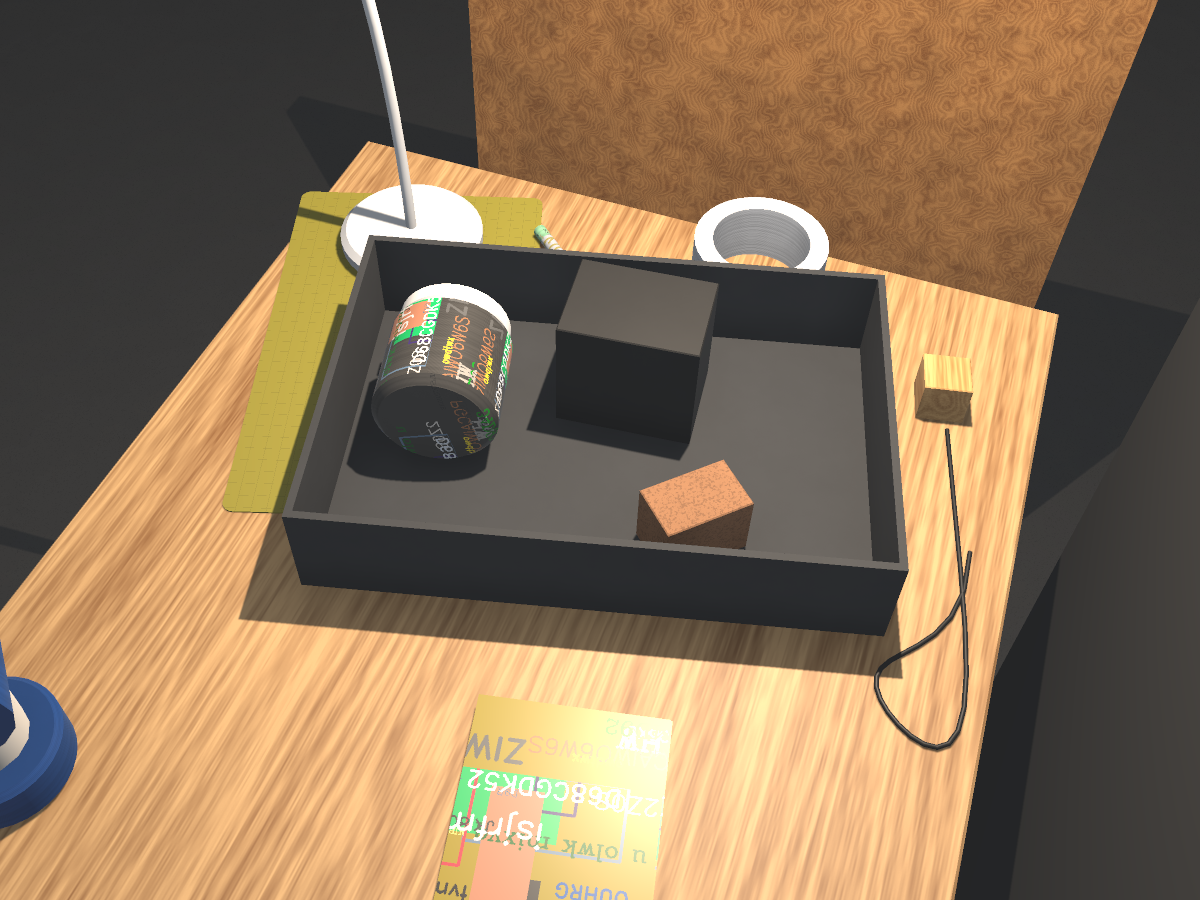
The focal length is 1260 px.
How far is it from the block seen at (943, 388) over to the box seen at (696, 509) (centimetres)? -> 22.5 centimeters
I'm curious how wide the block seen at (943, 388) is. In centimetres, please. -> 4.2 centimeters
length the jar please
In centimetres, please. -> 12.1 centimeters
